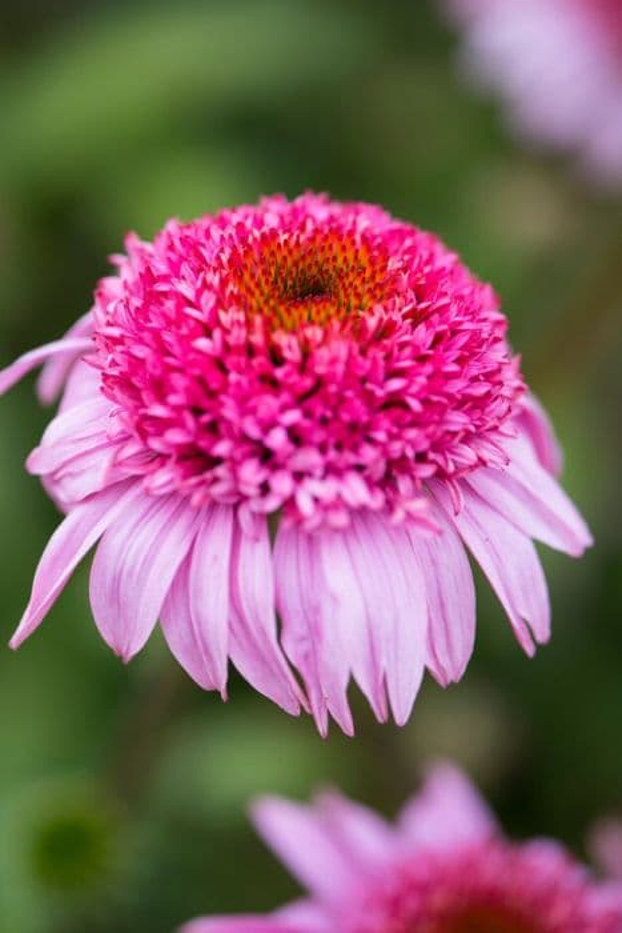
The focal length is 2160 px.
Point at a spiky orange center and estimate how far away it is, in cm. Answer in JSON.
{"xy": [309, 277], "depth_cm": 28.6}
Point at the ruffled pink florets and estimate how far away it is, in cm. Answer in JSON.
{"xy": [303, 359], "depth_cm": 27.1}
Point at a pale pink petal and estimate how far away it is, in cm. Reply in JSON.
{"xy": [392, 607], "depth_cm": 26.4}
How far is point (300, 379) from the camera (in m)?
0.268
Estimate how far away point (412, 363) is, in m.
0.273
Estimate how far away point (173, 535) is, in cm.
27.0
